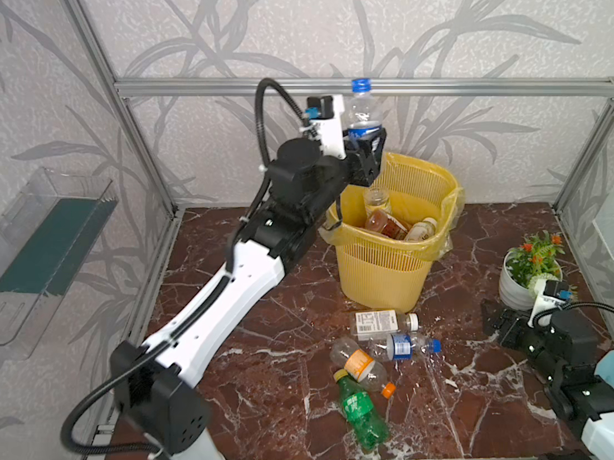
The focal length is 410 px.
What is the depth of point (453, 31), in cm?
88.9
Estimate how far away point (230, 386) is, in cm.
88.9
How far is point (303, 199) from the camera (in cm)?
55.2
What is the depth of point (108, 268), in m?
0.975
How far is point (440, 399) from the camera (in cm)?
87.2
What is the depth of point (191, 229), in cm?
118.3
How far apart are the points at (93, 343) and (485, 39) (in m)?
1.102
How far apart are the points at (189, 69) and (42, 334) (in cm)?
64.1
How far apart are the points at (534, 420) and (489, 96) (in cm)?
74.8
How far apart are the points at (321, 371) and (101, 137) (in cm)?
74.0
